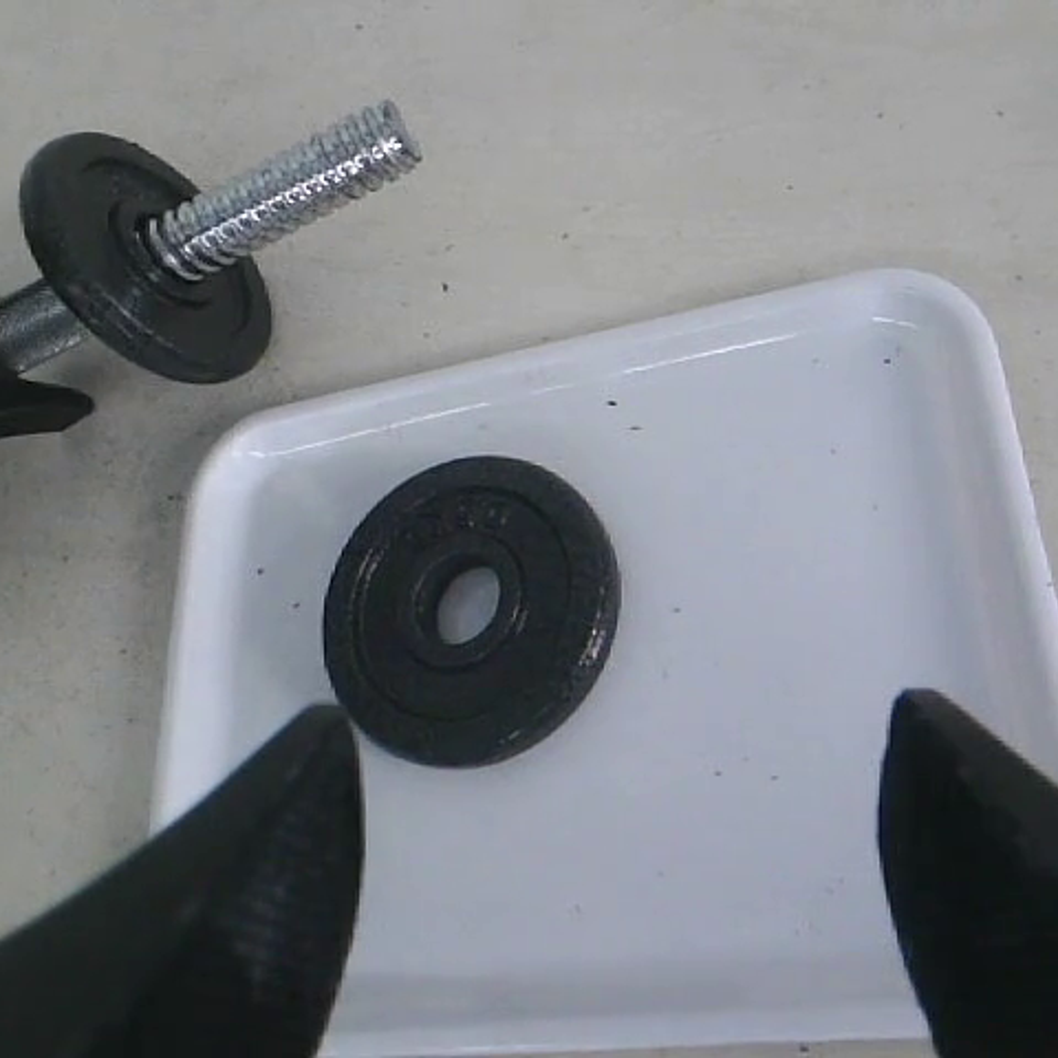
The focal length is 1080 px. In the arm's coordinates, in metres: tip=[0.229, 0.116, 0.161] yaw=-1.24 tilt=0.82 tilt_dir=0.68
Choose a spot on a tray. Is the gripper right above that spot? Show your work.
Tray: pixel (796, 457)
Spot straight below the gripper: (841, 879)
Offset right in the image ≈ -0.004 m
Offset up in the image ≈ 0.112 m
Image right, in the arm's axes = (cos(yaw), sin(yaw)) = (cos(-1.24), sin(-1.24)) = (0.325, -0.946)
Image up, in the arm's axes = (-sin(yaw), cos(yaw)) = (0.946, 0.325)
Move = offset right × image right + offset up × image up = -0.004 × (0.325, -0.946) + 0.112 × (0.946, 0.325) = (0.105, 0.040) m
Target = tip + move = (0.229, 0.116) + (0.105, 0.040) = (0.334, 0.156) m
Distance to move = √(0.105² + 0.040²) = 0.112 m
Lined up (within 0.02 m)? 0.112 ≥ 0.02, so no
